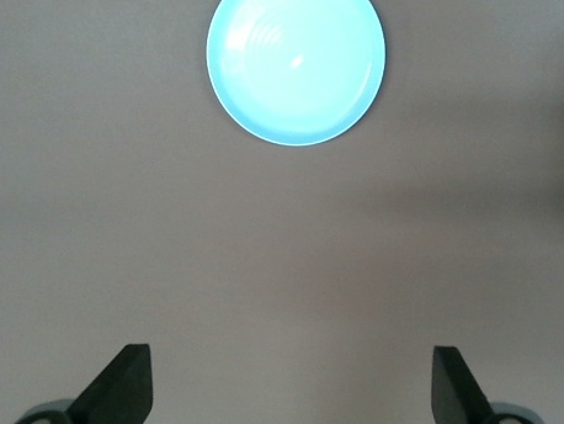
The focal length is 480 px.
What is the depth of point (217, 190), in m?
0.556
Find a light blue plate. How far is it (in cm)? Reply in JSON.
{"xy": [297, 48], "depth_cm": 50.6}
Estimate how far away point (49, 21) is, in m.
0.512
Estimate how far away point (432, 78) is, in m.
0.517
